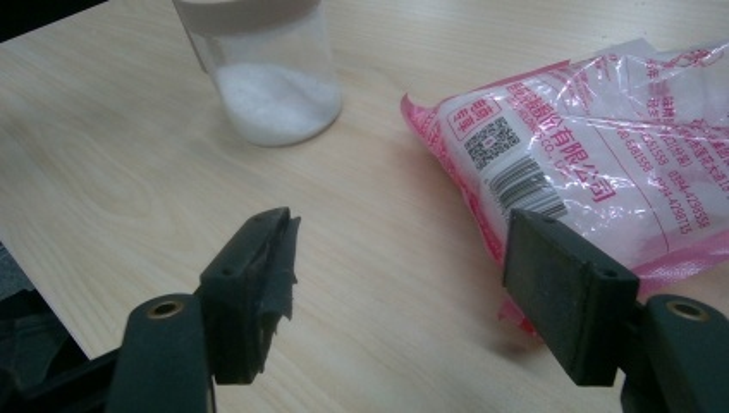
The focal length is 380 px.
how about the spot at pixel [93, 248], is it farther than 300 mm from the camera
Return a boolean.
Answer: false
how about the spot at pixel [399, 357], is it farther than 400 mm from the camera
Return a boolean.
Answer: false
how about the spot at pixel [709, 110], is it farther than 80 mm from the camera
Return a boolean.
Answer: true
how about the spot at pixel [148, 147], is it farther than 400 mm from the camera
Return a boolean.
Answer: false
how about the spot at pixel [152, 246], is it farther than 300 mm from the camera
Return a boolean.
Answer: false
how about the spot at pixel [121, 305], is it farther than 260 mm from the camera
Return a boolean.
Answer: false
